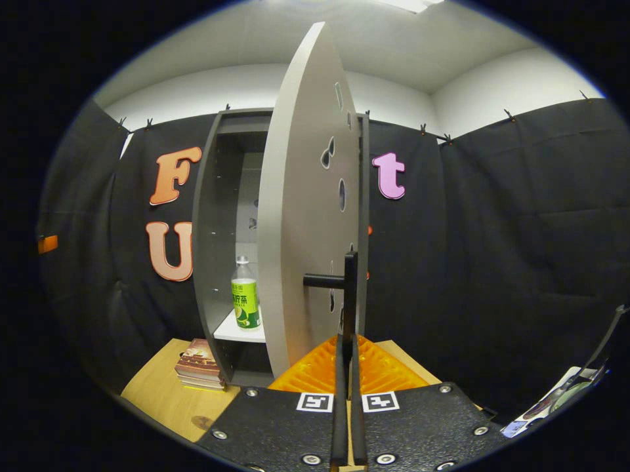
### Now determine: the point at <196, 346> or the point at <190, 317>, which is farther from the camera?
the point at <190, 317>

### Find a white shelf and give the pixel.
<239, 332>

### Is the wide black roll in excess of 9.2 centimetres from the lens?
can't see any wide black roll

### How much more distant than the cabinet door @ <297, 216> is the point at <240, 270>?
18.2 centimetres

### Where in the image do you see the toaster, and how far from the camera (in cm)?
can't see any toaster

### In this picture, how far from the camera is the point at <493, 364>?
45.7 centimetres

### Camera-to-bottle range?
29.1 centimetres

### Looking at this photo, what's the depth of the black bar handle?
11.7 centimetres

